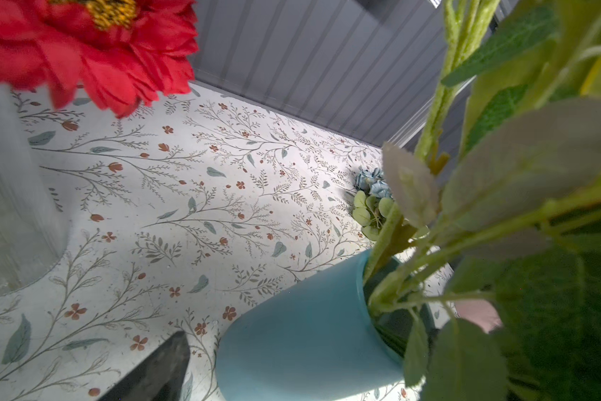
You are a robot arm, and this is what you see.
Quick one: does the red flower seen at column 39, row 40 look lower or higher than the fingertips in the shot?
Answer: higher
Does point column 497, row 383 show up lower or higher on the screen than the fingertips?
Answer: lower
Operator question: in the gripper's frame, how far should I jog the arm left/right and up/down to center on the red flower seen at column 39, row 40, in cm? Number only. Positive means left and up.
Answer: [+7.0, +9.6]
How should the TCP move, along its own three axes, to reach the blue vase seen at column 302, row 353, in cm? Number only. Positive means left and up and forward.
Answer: [+0.1, -6.5, +4.0]
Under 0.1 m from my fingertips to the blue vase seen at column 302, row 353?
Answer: yes
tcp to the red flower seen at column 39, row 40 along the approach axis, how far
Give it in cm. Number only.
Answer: 1.4
